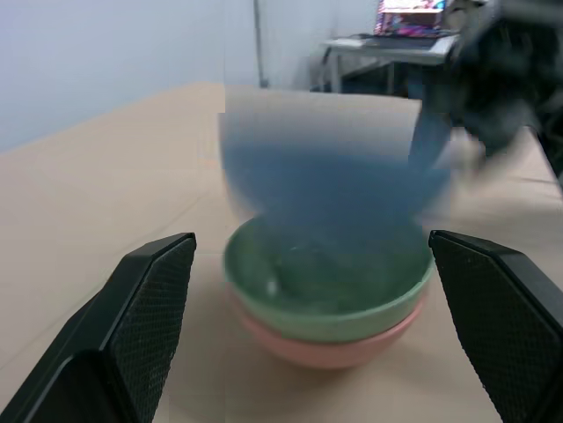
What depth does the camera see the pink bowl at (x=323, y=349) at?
Around 17.3 centimeters
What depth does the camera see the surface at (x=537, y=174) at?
Around 41.1 centimeters
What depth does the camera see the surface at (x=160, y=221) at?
Around 36.6 centimeters
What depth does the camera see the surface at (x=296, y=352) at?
Around 18.0 centimeters
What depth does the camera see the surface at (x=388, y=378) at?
Around 20.9 centimeters
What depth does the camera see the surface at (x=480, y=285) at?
Around 7.7 centimeters
